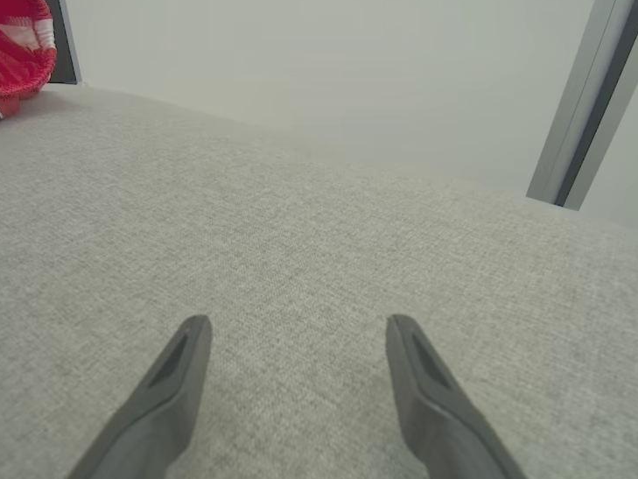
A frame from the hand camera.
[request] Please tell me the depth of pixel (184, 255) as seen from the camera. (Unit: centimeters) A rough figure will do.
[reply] ~16 centimeters
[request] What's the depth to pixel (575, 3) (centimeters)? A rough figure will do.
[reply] ~49 centimeters
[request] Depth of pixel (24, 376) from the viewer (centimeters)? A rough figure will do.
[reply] ~10 centimeters
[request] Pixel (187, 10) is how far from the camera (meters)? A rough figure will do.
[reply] ~0.77 meters
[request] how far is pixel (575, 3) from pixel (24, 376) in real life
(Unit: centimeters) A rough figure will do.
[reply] ~59 centimeters
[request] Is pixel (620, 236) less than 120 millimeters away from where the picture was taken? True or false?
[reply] false
